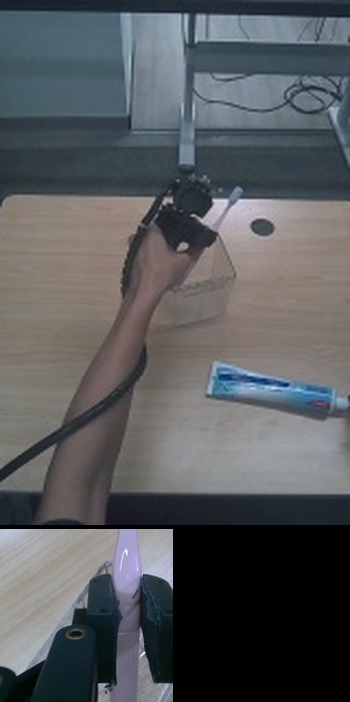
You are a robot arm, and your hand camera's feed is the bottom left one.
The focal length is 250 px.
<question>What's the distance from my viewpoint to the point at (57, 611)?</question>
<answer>257 mm</answer>
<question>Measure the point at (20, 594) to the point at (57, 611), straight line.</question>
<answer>44 mm</answer>
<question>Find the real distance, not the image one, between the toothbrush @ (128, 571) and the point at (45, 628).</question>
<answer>172 mm</answer>
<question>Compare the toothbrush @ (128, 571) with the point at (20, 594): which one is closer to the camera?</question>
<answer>The toothbrush @ (128, 571)</answer>
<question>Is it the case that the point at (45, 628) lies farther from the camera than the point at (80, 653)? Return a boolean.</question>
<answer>True</answer>
